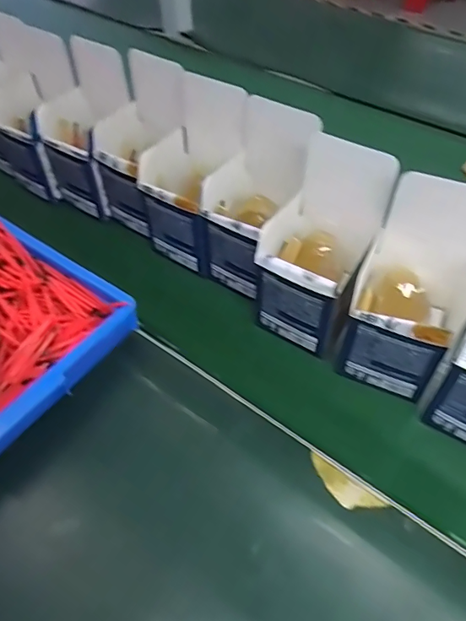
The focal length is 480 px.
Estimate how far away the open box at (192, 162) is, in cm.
52.2
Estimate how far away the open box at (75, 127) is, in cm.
60.2
